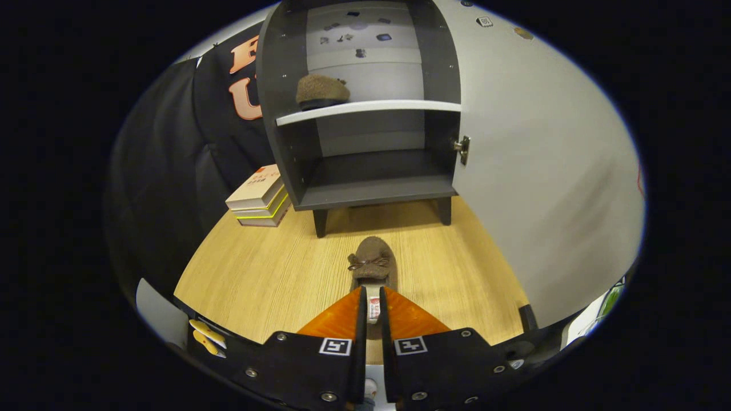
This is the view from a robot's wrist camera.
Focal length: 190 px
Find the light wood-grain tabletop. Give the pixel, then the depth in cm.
(274, 274), 33 centimeters
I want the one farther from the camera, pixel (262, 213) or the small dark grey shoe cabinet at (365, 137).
the small dark grey shoe cabinet at (365, 137)
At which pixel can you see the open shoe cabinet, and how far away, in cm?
(365, 188), 38 centimeters
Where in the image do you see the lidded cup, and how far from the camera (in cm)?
not found
